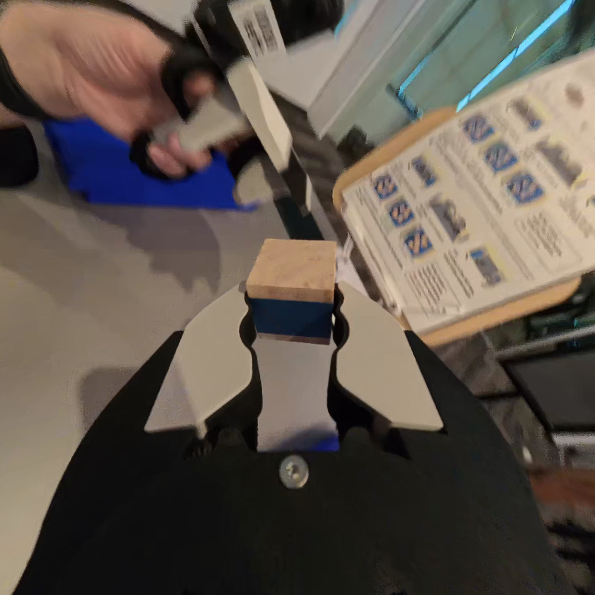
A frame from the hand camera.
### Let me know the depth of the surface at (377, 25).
2.483 metres

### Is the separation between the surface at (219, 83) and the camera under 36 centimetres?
Yes

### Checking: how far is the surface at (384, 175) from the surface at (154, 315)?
0.417 metres

